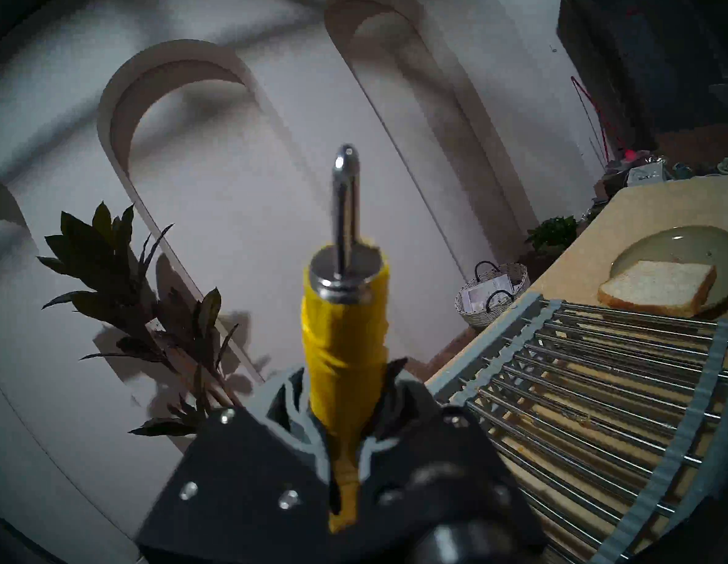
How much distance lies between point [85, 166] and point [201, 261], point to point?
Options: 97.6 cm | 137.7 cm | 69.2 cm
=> 69.2 cm
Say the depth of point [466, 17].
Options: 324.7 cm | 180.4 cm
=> 180.4 cm
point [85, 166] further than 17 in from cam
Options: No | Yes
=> Yes
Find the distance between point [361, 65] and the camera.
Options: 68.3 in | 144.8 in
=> 68.3 in
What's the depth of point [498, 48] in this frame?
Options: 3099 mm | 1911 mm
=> 1911 mm
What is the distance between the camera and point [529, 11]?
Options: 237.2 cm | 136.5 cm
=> 237.2 cm
